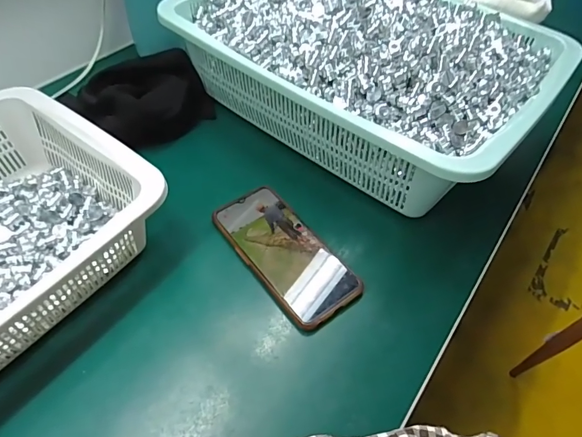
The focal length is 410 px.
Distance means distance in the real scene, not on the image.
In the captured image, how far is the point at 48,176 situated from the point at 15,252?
102 mm

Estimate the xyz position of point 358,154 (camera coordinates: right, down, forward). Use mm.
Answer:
(70, -67, 423)

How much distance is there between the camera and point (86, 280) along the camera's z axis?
35.2 cm

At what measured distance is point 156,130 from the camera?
493 millimetres

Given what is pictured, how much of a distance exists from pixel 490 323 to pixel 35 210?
131.0 cm

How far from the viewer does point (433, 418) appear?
112.6cm

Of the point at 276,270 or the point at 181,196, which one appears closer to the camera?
the point at 276,270

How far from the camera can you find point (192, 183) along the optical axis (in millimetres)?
488

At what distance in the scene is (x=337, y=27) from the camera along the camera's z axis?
1.462 ft

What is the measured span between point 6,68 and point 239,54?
48.0 cm

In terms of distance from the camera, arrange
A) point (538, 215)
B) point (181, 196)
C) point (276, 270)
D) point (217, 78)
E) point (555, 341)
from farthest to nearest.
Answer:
point (538, 215), point (555, 341), point (217, 78), point (181, 196), point (276, 270)

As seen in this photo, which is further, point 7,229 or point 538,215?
point 538,215

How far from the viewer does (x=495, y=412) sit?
119.3 cm

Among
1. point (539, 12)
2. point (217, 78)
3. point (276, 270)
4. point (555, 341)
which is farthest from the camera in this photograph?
point (555, 341)

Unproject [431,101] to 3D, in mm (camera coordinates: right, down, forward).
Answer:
(136, -113, 394)

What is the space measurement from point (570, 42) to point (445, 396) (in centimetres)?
100.2

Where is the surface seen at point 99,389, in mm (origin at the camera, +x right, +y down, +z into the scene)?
(-159, 142, 335)

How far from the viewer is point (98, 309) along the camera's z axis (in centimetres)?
38.0

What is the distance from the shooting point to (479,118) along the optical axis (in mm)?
401

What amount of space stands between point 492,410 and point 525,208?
97.4cm

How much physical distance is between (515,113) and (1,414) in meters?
0.556

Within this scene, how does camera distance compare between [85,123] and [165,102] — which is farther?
[165,102]

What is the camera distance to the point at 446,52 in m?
0.412
